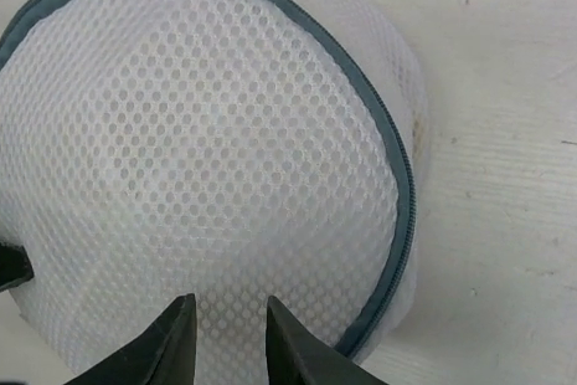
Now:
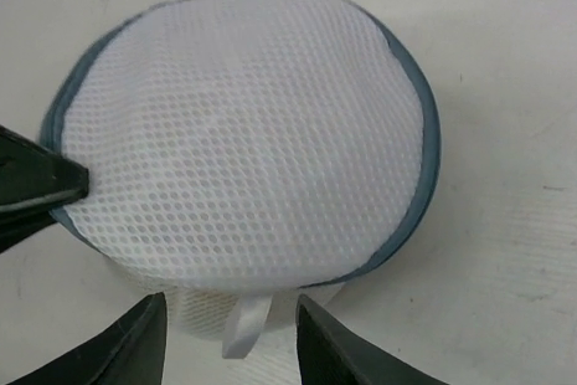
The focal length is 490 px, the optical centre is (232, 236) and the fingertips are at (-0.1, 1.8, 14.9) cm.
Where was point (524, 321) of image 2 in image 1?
[531, 299]
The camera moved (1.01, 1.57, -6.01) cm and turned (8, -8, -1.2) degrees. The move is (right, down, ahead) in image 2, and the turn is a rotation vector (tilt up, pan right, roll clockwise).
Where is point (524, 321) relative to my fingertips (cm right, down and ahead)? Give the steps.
In image 1: (531, 299)
Lens distortion: small
Without the rotation = (531, 299) rotated by (-8, 8, 1.2) degrees = (644, 389)
Shift in x = 644 - 524 = 120 px
Pixels from centre = 644 - 232 = 412 px
Depth = (focal length * move right - pixels from centre * move ahead) / shift = (490 * 1.01 - 412 * (-6.01)) / 120 = (494.9 - (-2476.12)) / 120 = 2971.02 / 120 = 24.8 cm
Right of the camera ~ 15.0 cm
Down from the camera ~ 4.3 cm
Offset = (right, down, depth) - fingertips = (15.0, 4.3, 24.8) - (-0.1, 1.8, 14.9) = (15.1, 2.5, 9.9) cm
Between the fingers? no
